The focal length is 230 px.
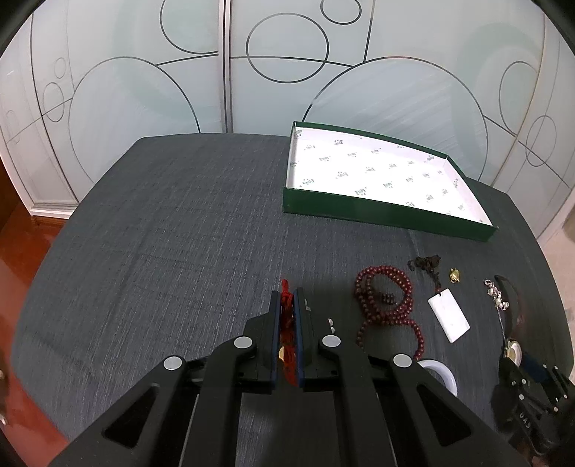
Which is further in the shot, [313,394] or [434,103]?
[434,103]

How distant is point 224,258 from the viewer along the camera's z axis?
0.216 metres

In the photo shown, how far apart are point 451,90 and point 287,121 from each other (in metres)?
0.371

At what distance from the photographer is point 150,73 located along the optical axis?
339mm

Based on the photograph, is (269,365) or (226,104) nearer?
(269,365)

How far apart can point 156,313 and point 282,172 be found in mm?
242

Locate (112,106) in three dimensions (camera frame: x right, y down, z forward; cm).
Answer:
(-44.2, -32.7, 38.4)

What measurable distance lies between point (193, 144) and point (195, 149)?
0.89 inches

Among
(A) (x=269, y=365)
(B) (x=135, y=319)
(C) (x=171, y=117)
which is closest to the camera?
(A) (x=269, y=365)

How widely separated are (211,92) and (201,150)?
0.504 feet

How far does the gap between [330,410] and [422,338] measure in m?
0.104

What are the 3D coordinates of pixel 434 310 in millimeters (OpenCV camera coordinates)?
(149, 77, 187)

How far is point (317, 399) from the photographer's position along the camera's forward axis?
5.38 inches

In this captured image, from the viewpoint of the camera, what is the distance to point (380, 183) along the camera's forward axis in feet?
1.062

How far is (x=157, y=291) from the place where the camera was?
0.185 meters

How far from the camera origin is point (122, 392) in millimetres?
116

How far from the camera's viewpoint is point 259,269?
21.1cm

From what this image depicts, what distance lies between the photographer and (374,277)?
0.213 meters

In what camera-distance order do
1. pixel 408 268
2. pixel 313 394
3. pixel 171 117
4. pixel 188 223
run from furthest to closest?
pixel 171 117, pixel 188 223, pixel 408 268, pixel 313 394

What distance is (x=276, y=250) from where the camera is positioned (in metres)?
0.227

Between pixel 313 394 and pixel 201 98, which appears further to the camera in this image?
pixel 201 98

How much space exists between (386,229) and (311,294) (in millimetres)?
130

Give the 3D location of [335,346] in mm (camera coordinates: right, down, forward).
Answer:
(17, 40, 72)
